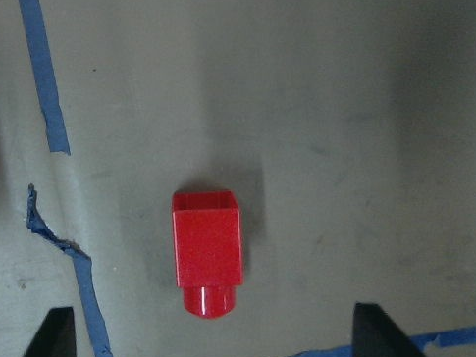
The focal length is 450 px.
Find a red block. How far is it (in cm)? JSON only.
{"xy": [207, 224], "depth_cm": 20.7}
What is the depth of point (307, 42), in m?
0.222
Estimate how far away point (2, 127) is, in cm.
23.1
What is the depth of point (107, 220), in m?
0.239
